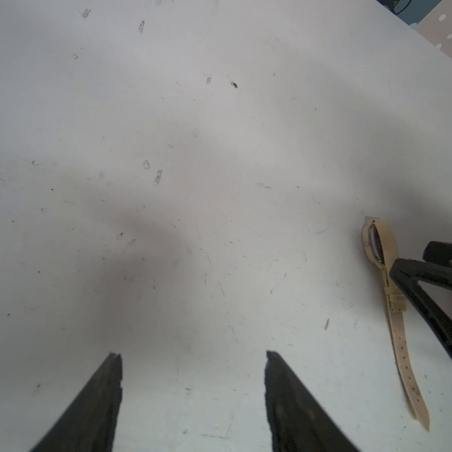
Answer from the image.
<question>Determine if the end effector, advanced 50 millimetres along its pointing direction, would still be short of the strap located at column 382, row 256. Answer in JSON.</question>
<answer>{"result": true}</answer>
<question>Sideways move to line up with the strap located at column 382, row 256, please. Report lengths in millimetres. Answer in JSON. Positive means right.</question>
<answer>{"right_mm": 161}</answer>
